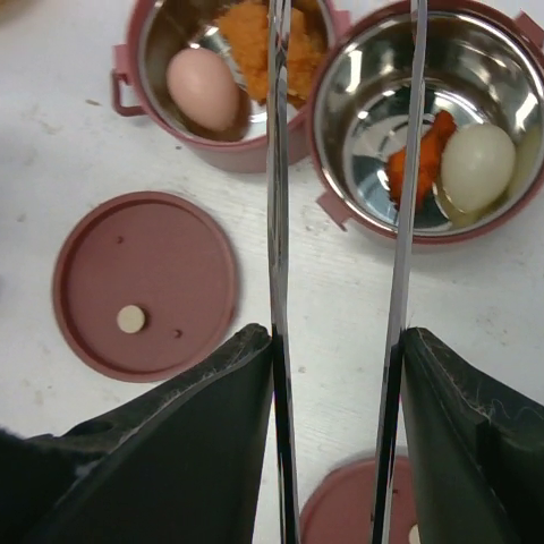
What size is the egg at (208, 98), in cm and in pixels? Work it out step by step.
True size ≈ 6.2 cm
Endpoints: (184, 50), (224, 129)
Apparent size = √((224 − 184)² + (129 − 50)²) = 89 px
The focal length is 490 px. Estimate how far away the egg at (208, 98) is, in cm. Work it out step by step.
Distance from the camera = focal length × true size ÷ apparent size = 490 × 6.2 ÷ 89 = 34.1 cm
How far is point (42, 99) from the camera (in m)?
0.40
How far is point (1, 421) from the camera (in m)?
0.39
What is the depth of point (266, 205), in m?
0.38
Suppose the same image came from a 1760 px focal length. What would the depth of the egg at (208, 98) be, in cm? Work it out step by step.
Distance from the camera = focal length × true size ÷ apparent size = 1760 × 6.2 ÷ 89 = 122.6 cm
